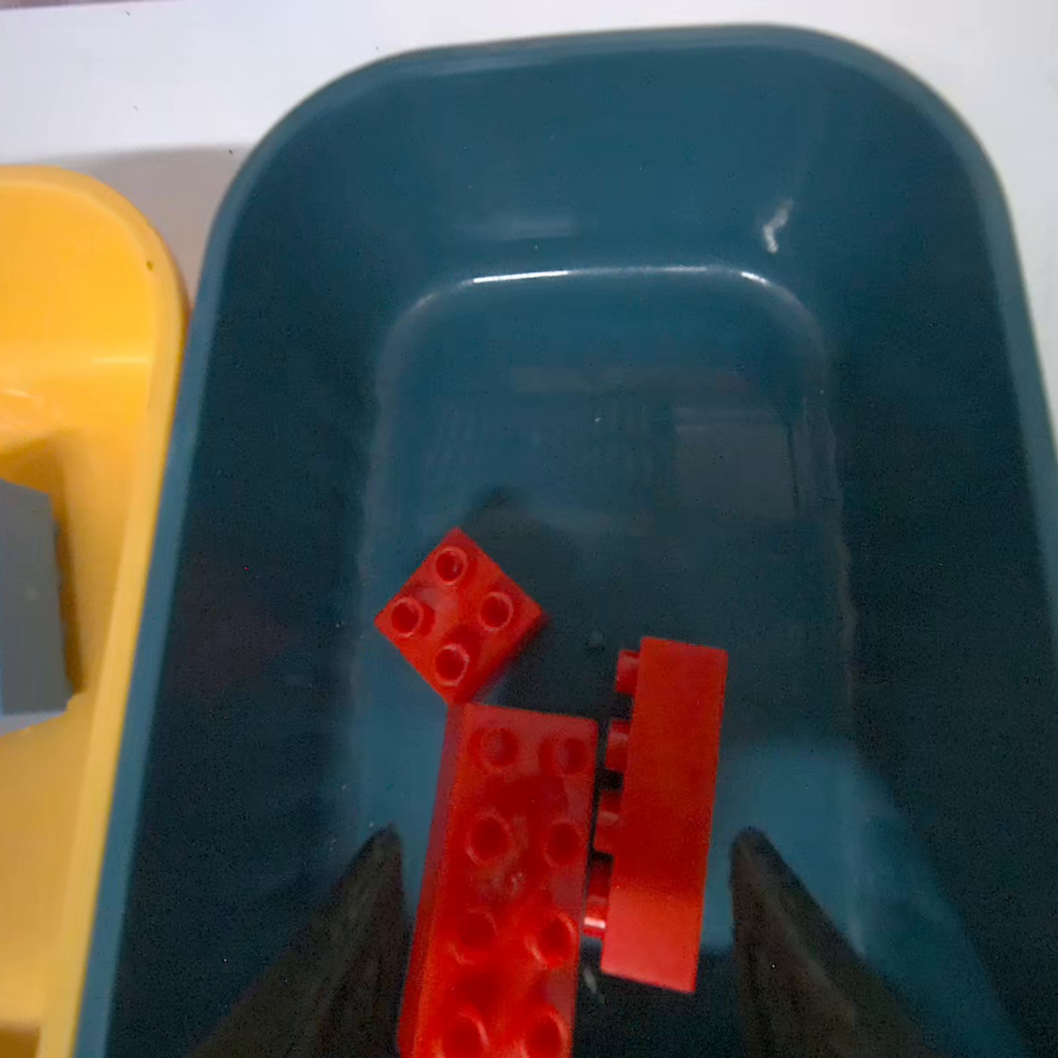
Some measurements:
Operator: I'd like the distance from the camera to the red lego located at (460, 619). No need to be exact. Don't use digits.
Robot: one hundred fifty-one millimetres
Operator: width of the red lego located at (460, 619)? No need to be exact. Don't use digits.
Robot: thirty-one millimetres
